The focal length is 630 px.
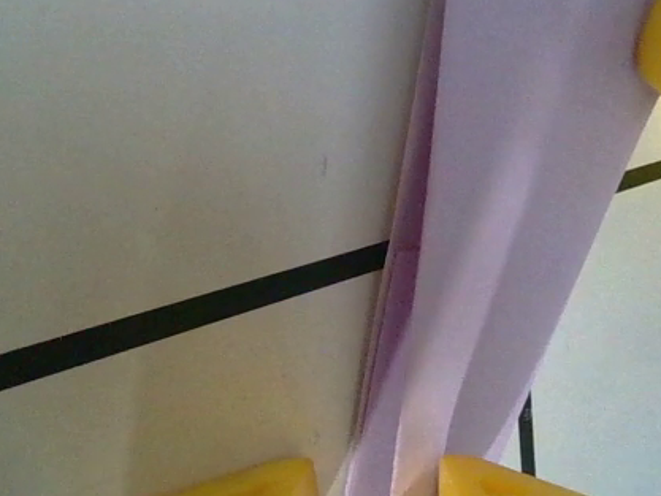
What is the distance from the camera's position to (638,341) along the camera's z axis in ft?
0.443

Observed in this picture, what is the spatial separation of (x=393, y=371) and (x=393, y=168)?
0.031m

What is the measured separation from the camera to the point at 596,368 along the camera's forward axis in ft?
0.420

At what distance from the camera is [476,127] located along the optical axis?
0.097m

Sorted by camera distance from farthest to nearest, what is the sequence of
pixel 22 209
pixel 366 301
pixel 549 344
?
pixel 549 344 → pixel 366 301 → pixel 22 209

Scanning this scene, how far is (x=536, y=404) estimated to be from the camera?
0.389 feet

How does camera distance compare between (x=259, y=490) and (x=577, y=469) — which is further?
(x=577, y=469)

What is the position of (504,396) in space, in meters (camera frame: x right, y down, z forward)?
(0.032, 0.027, 0.112)

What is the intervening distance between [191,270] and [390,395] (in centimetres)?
3.8

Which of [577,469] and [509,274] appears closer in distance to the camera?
[509,274]

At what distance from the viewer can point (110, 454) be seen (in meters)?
0.075

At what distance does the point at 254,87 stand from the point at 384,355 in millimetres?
43

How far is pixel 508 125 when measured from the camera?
100 mm

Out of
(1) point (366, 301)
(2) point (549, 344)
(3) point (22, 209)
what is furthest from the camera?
(2) point (549, 344)

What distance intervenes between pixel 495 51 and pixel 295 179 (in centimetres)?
3.9

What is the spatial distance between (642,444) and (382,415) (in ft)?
0.272

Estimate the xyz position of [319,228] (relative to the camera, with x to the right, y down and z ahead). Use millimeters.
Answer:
(-1, -3, 87)

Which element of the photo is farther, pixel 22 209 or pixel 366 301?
pixel 366 301

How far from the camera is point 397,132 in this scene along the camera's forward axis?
9.1 centimetres

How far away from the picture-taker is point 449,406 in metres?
0.104

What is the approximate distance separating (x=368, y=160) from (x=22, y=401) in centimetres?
5.2

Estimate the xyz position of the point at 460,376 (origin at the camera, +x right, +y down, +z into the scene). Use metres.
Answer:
(0.022, 0.022, 0.105)

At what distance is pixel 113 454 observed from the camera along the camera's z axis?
7.6 cm
